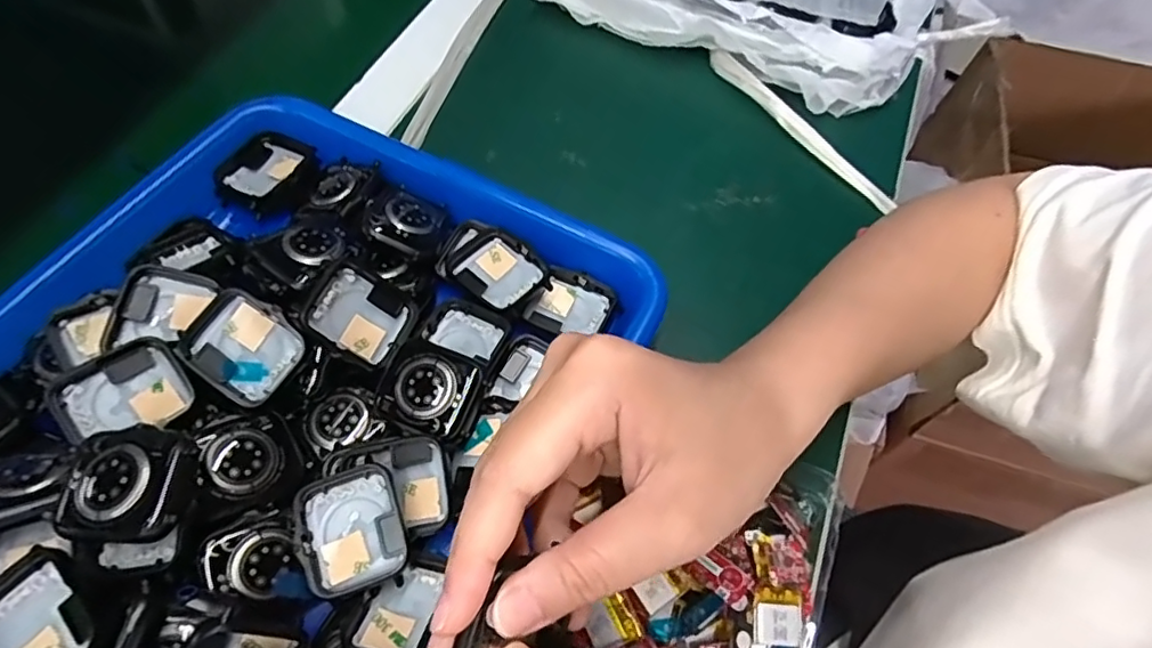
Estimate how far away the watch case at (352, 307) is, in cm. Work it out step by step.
Opposite edges: (314, 290), (402, 341)
True span ≈ 4.3 cm
Span in the image = sqrt((402 - 314)^2 + (341 - 290)^2) = 102 px
Focal length ≈ 640 px
Depth = focal length * true span / span in the image = 640 * 4.3 / 102 = 27.0 cm
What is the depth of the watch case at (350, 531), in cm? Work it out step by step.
Opposite edges: (331, 476), (368, 587)
True span ≈ 4.3 cm
Span in the image = sqrt((368 - 331)^2 + (587 - 476)^2) = 117 px
Depth = focal length * true span / span in the image = 640 * 4.3 / 117 = 23.5 cm
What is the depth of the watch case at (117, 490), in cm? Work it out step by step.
Opposite edges: (65, 486), (194, 486)
True span ≈ 4.2 cm
Span in the image = 194 - 65 = 129 px
Depth = focal length * true span / span in the image = 640 * 4.2 / 129 = 20.8 cm
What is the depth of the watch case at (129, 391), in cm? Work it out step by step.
Opposite edges: (58, 425), (183, 370)
True span ≈ 5.2 cm
Span in the image = sqrt((183 - 58)^2 + (425 - 370)^2) = 137 px
Depth = focal length * true span / span in the image = 640 * 5.2 / 137 = 24.3 cm
